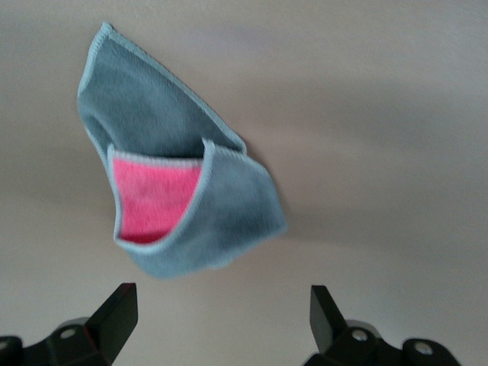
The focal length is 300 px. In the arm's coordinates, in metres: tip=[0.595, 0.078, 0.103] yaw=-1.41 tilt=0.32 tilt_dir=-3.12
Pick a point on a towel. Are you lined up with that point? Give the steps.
Towel: at (197, 202)
Where the gripper would land: (234, 223)
Offset right in the image ~ -0.022 m
Offset up in the image ~ 0.032 m
Image right, in the arm's axes = (cos(yaw), sin(yaw)) = (cos(-1.41), sin(-1.41)) = (0.160, -0.987)
Image up, in the arm's axes = (-sin(yaw), cos(yaw)) = (0.987, 0.160)
Move = offset right * image right + offset up * image up = -0.022 * (0.160, -0.987) + 0.032 * (0.987, 0.160) = (0.028, 0.027) m
New position = tip + move = (0.595, 0.078) + (0.028, 0.027) = (0.623, 0.105) m
Distance to move = sqrt(0.028**2 + 0.027**2) = 0.039 m
Lined up (within 0.02 m)? 0.039 >= 0.02, so no
